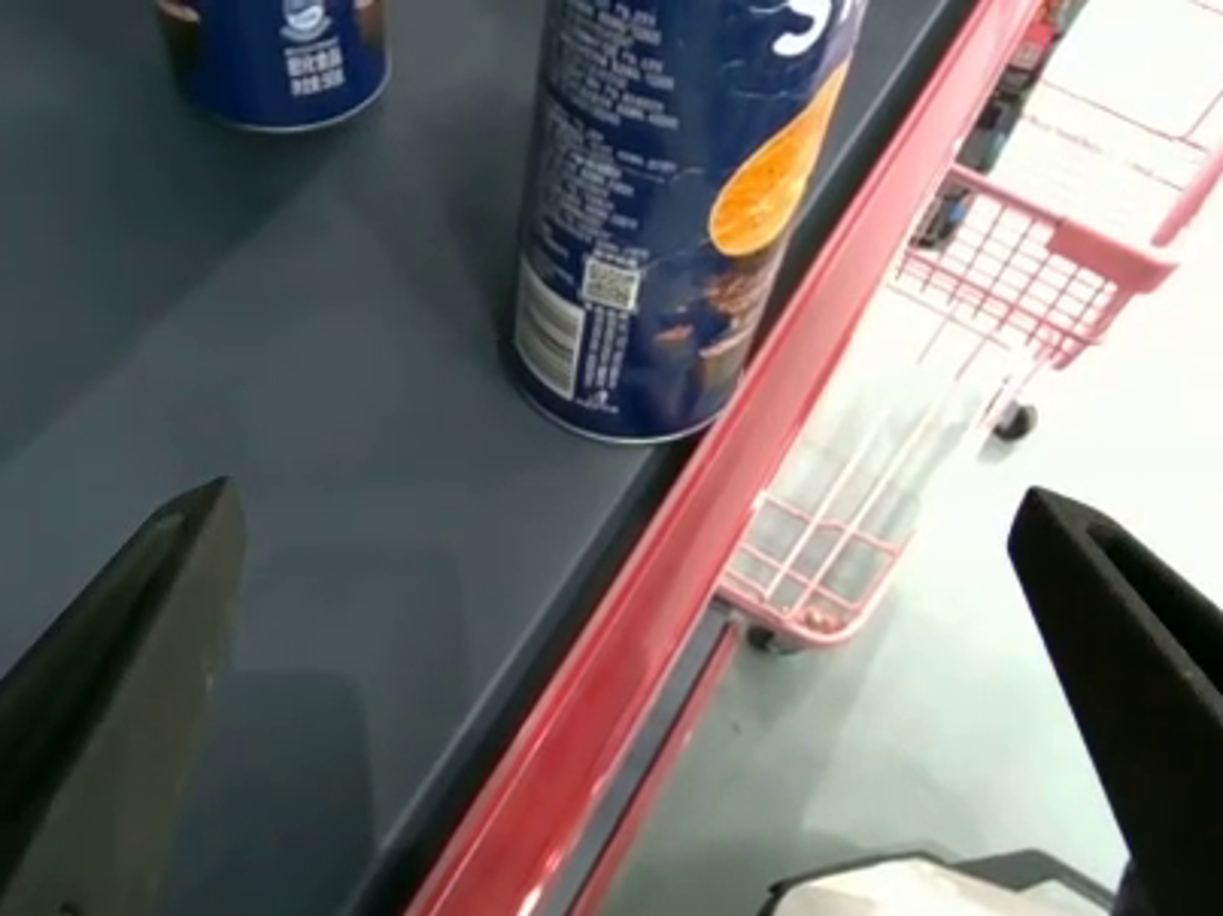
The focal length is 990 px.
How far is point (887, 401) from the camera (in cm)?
146.5
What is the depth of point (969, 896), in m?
0.939
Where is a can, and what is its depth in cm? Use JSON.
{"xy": [687, 95], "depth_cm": 18.3}
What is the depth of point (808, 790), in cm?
121.1
